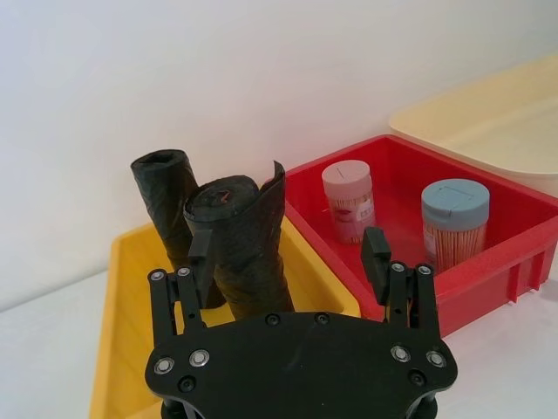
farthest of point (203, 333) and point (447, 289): point (447, 289)
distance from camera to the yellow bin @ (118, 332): 27.8 cm
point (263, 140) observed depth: 46.5 cm
